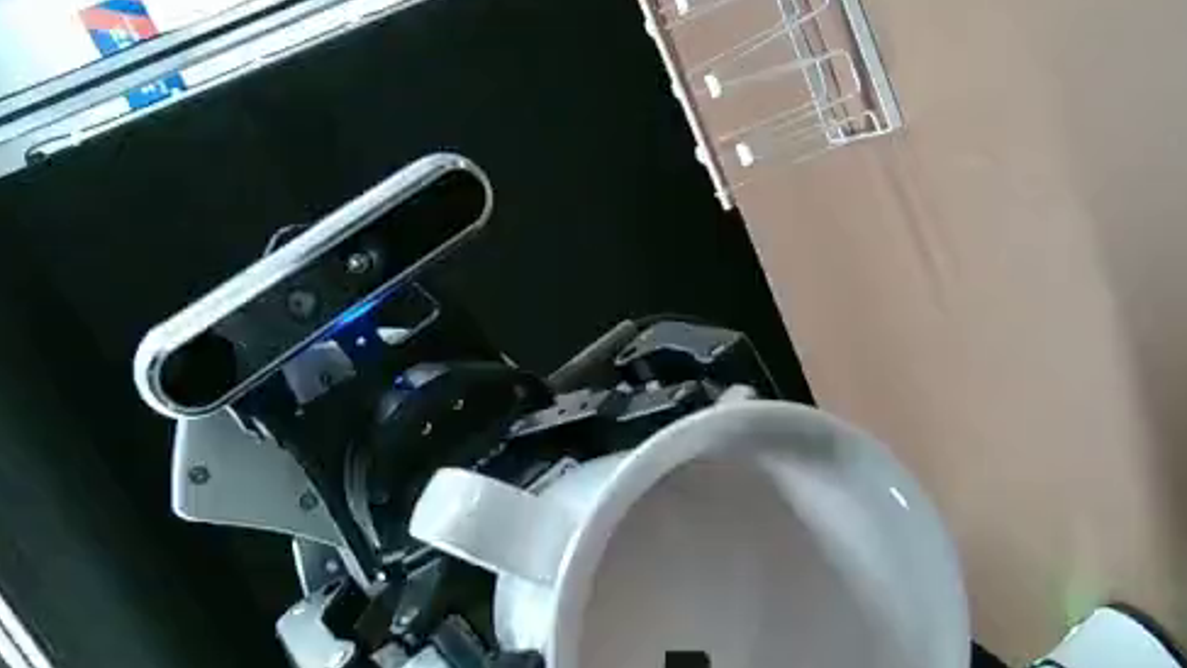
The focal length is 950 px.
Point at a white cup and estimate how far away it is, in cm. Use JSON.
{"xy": [761, 537], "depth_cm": 19.4}
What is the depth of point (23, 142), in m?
1.15
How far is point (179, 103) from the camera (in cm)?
122.4
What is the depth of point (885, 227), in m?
1.03
